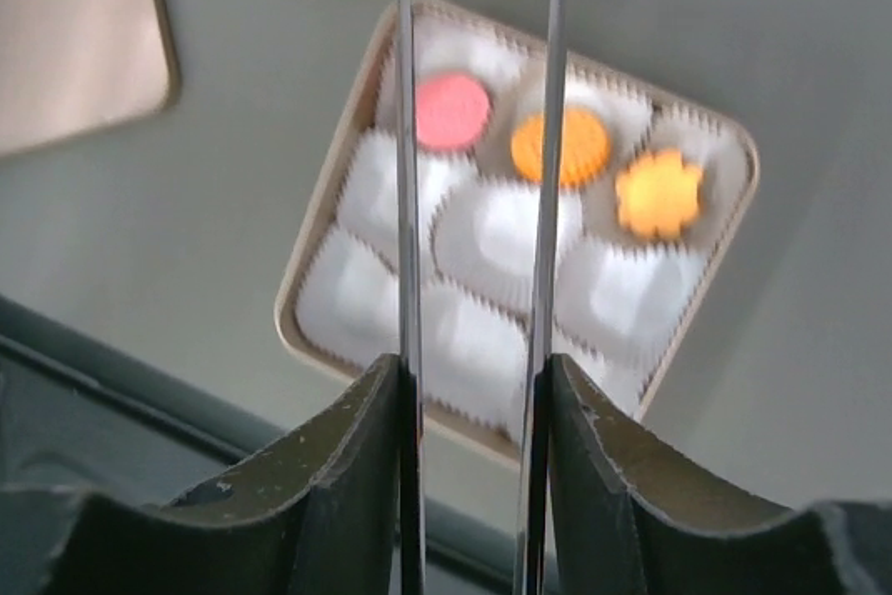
Which side of the pink cookie at 451,100 would I tap, left or right as seen in the image, to move it closer to the scalloped orange cookie at 657,189?
left

If the scalloped orange cookie at 657,189 got shoved away from the pink cookie at 451,100, would it move to the right from the camera's view?
yes

